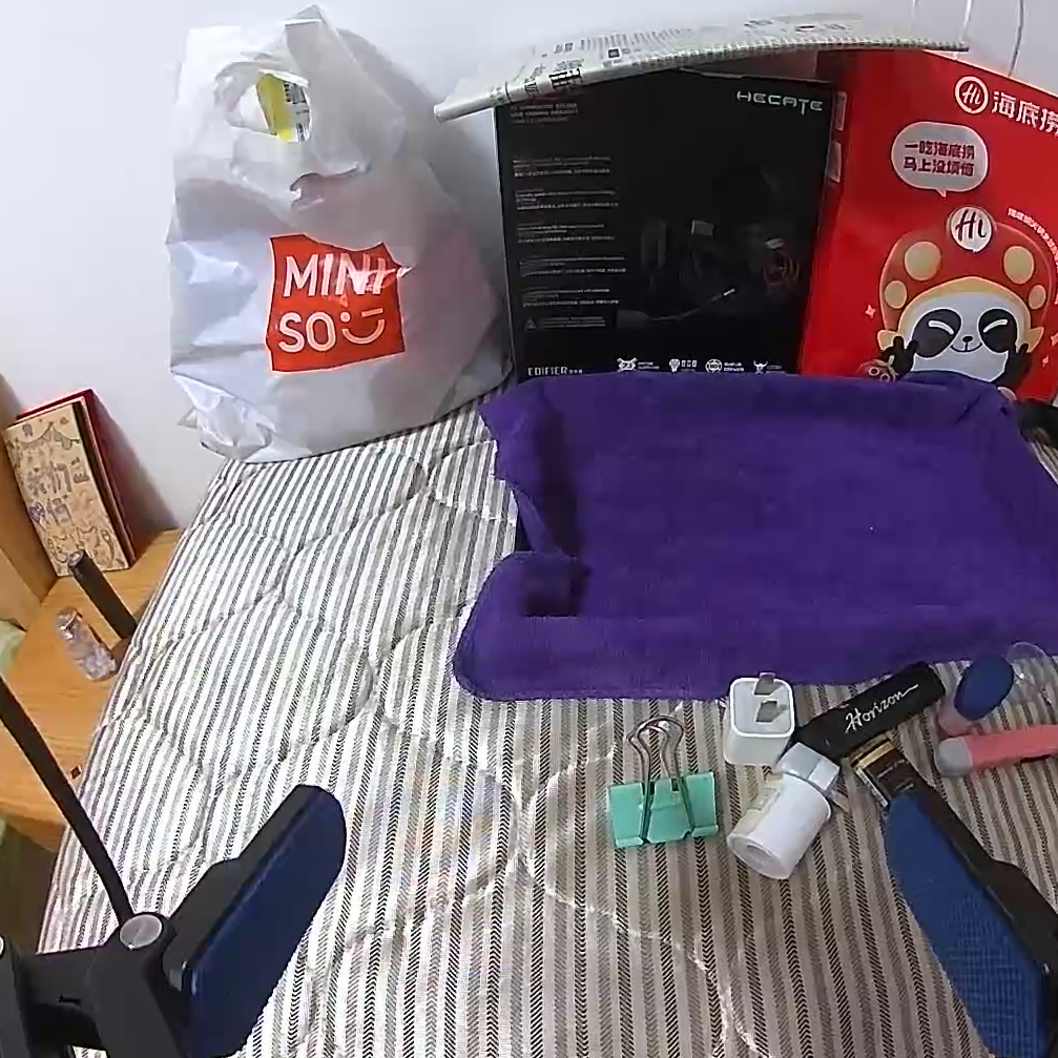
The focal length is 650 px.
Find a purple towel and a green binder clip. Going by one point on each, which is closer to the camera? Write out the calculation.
Purple towel: at (718, 529), depth: about 34.9 cm
Green binder clip: at (670, 804), depth: about 23.9 cm
Comparison: 23.9 < 34.9
Answer: green binder clip
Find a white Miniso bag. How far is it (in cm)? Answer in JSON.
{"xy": [332, 296], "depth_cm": 31.0}
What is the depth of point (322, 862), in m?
0.096
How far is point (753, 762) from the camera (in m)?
0.261
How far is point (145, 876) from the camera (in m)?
0.218
